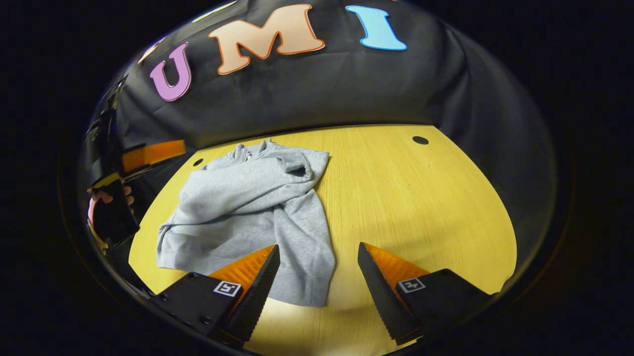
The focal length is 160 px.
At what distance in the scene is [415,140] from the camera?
15.04 inches

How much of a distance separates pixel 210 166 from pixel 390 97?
0.63m

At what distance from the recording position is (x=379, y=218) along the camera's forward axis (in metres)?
0.23

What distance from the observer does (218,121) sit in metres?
0.47

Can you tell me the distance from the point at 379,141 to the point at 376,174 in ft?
0.51

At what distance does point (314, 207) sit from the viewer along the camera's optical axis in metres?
0.25

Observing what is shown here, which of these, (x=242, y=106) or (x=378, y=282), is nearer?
(x=378, y=282)

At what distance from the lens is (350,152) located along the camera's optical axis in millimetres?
384

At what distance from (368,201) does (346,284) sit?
0.16 meters

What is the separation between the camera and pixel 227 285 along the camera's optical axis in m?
0.06

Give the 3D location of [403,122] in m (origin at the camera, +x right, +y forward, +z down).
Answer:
(0.302, 0.464, -0.239)

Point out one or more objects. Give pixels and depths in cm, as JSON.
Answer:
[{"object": "yellow wooden table", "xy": [406, 198], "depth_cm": 25.1}, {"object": "grey garment", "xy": [247, 207], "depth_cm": 26.4}, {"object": "black cloth wall", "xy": [317, 89], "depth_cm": 41.5}]

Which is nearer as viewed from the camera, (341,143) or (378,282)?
(378,282)

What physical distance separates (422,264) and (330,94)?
0.53 meters

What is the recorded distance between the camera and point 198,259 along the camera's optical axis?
0.645ft

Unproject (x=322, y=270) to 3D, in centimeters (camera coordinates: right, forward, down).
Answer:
(0.6, 17.8, 13.2)

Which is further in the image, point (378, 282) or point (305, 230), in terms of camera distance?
point (305, 230)

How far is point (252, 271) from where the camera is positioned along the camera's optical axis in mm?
91
